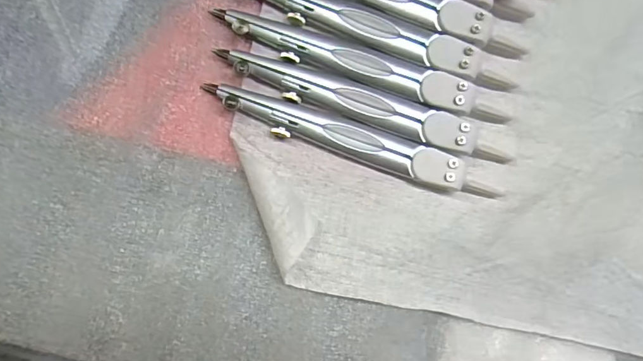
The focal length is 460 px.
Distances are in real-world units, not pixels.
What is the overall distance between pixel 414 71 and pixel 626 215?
120mm

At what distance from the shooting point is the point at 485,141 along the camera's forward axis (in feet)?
0.647

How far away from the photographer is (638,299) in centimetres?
21.2

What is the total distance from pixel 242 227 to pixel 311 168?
3.7 centimetres

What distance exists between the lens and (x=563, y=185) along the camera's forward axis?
0.208 m

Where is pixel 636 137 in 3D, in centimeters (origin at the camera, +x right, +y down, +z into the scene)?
(14.4, -2.0, 21.1)

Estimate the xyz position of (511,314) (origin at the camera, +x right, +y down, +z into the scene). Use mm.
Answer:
(85, 60, 205)

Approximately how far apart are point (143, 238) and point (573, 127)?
0.620 feet

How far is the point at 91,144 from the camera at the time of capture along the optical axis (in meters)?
0.178

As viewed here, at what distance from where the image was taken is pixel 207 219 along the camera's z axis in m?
0.179

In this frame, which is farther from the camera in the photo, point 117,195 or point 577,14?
point 577,14

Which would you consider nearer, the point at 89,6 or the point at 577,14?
the point at 89,6

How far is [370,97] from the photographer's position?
7.62 inches

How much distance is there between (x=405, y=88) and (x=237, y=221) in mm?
89

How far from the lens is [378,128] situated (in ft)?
0.636

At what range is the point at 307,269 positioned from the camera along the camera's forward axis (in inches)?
7.02

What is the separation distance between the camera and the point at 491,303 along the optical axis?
7.98 inches

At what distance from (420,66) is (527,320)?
0.122 m

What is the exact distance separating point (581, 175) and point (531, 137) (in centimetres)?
3.0

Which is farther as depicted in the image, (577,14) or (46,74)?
(577,14)

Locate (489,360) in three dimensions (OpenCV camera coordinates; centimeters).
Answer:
(7.4, 7.9, 20.2)
